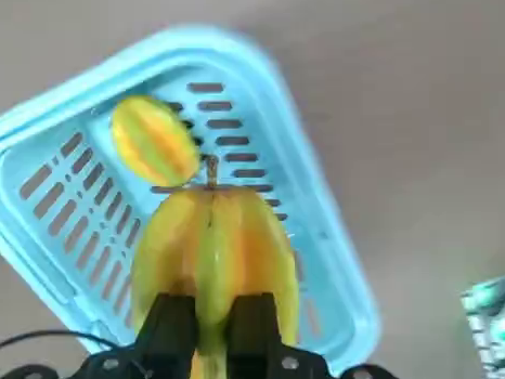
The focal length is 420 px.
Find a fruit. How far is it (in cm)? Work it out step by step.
Pixel: (153, 140)
Edges: (117, 105), (190, 178)
Span in pixels = sqrt((190 - 117)^2 + (178 - 105)^2) = 103 px
Physical span ≈ 9.7 cm
Distance = focal length * physical span / span in pixels = 420 * 9.7 / 103 = 39.6 cm
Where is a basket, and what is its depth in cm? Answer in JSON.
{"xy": [47, 188], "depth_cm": 34.3}
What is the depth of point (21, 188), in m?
0.316
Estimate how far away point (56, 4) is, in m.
0.393
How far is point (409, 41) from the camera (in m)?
0.419
